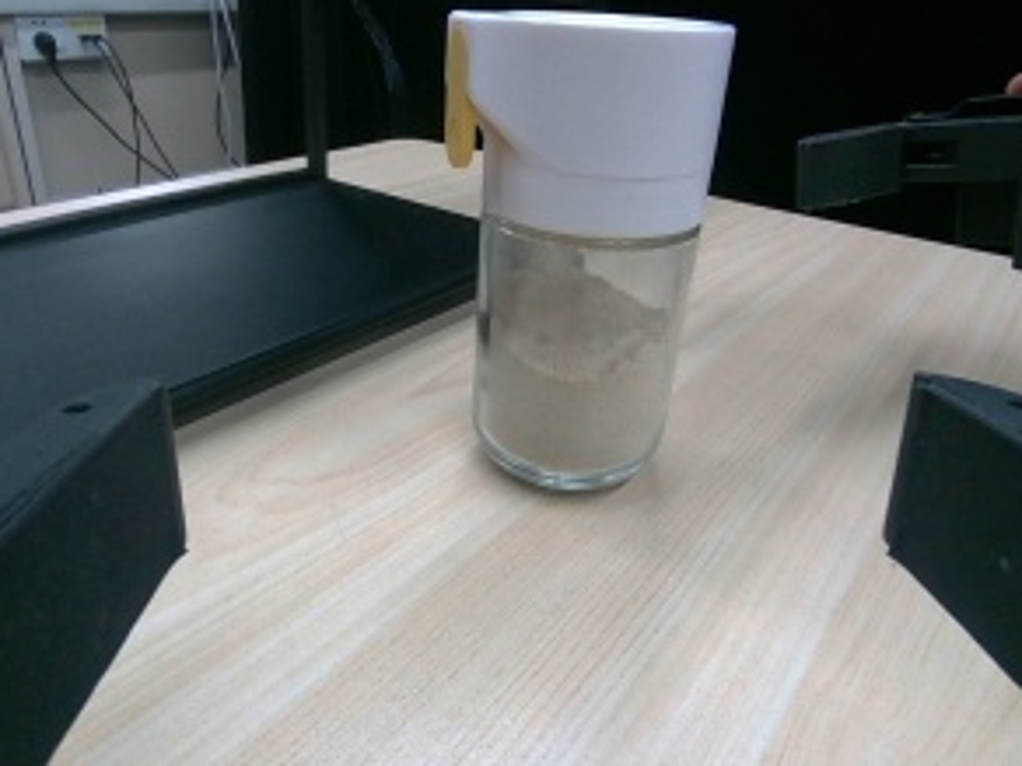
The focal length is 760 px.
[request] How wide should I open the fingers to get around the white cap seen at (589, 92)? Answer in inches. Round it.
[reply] Something like 3 inches.
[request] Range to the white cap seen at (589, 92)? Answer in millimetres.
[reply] 185 millimetres from the camera.
